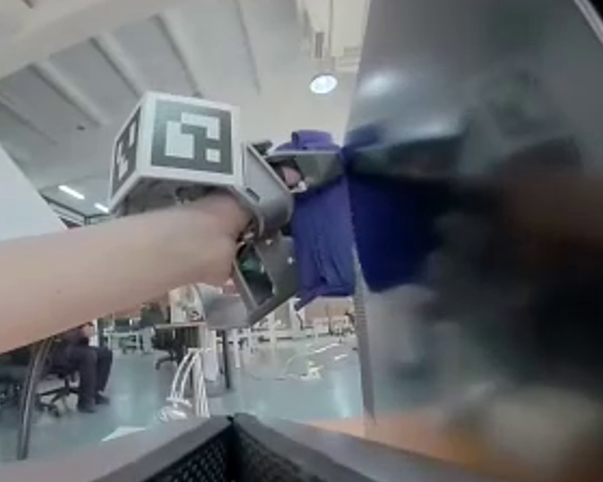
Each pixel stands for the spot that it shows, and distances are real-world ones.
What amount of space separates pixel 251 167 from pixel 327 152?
104mm

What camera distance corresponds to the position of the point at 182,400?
742 millimetres

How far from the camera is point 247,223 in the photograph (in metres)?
0.228

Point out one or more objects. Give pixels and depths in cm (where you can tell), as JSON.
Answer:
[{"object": "cloth", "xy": [325, 236], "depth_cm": 29.7}, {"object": "shiny fridge wall", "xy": [547, 197]}]

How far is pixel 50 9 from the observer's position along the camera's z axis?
1240 mm

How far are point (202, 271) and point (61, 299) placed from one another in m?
0.092

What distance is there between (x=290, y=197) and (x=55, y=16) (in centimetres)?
202.4

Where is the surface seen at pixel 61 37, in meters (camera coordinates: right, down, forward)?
(-1.297, -1.196, 1.365)

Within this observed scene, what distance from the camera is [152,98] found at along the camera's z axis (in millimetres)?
192

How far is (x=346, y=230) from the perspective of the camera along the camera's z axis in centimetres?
31.1

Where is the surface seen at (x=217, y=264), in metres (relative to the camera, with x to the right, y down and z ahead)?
(-0.057, 0.016, 0.216)

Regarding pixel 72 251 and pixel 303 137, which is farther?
pixel 303 137

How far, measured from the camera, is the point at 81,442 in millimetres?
1853

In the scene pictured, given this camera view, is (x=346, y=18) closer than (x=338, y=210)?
No

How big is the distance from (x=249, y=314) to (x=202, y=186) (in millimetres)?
96

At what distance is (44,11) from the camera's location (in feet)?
4.066

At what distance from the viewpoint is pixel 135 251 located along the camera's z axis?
0.177 metres
